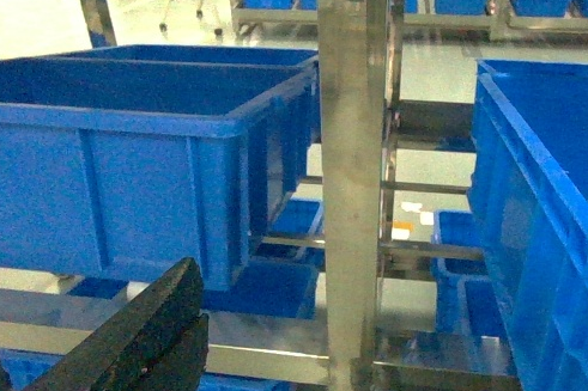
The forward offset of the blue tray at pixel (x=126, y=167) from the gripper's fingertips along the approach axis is 29.3cm.
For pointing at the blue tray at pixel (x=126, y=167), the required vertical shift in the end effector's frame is down.
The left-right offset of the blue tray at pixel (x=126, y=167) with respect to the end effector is 21.7cm left.
